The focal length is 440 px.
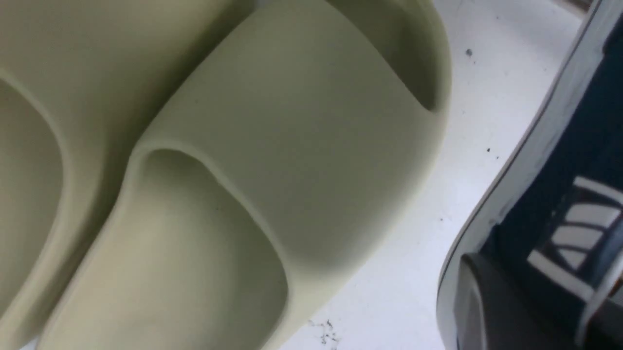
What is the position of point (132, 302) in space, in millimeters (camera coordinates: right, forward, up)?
(-84, 208, -58)

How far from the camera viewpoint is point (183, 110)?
15.7 centimetres

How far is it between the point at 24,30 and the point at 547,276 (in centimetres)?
18.1

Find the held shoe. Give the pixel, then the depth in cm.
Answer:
(292,146), 15.5 cm

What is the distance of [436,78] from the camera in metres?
0.205

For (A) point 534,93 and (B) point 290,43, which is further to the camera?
(A) point 534,93

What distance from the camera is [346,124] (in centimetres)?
16.6

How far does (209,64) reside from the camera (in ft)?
0.553

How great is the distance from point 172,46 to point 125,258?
0.313ft

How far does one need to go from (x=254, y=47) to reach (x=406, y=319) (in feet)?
0.507

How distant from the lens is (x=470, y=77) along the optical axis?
22.7cm

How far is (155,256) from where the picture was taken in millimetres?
203

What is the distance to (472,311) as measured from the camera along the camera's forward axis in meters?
0.091

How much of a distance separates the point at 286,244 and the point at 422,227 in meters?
0.102

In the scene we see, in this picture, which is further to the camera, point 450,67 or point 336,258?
point 450,67

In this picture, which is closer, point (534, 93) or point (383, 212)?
point (383, 212)

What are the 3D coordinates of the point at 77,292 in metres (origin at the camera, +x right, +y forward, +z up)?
(-0.103, 0.196, -0.050)

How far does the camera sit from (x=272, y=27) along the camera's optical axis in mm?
168
